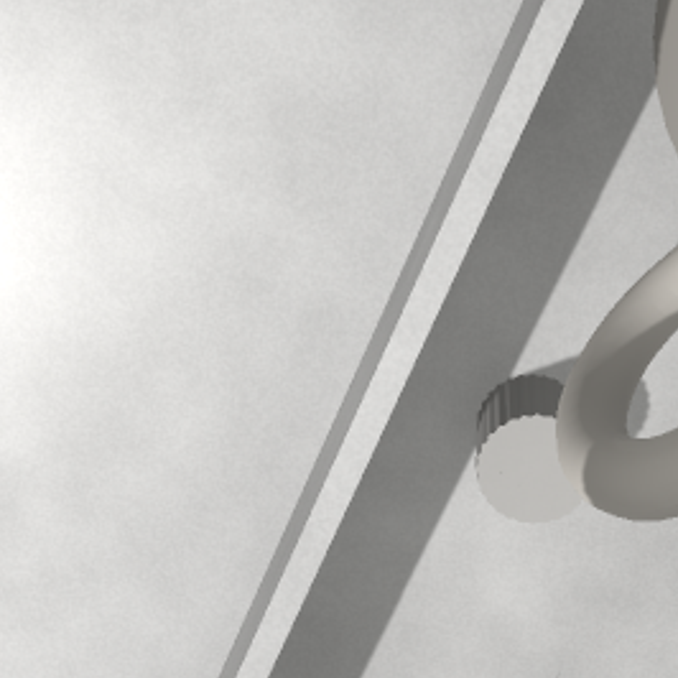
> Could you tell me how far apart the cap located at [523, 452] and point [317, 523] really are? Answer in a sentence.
They're about 4.5 cm apart.
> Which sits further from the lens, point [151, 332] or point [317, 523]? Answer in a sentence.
Point [151, 332] is the farther one.
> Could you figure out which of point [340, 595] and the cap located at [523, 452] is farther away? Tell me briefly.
Farther: point [340, 595]
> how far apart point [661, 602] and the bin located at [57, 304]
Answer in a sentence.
I get 12.5 cm.
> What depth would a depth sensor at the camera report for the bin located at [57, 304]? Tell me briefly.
23.1 cm.
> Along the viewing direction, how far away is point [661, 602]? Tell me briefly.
Roughly 23.9 cm from the viewpoint.
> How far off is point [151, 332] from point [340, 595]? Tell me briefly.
About 6.3 cm apart.
